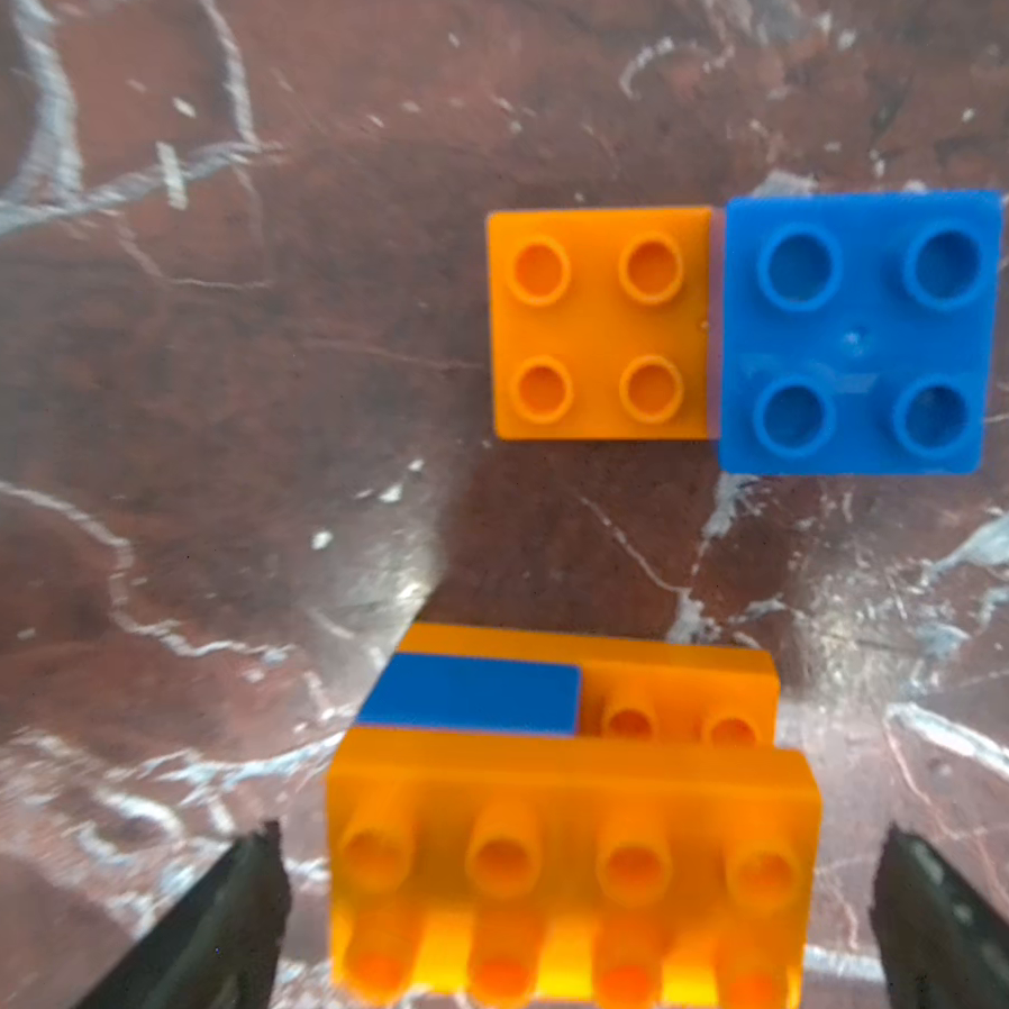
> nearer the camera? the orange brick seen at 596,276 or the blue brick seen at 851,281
blue brick
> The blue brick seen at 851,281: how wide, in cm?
3.3
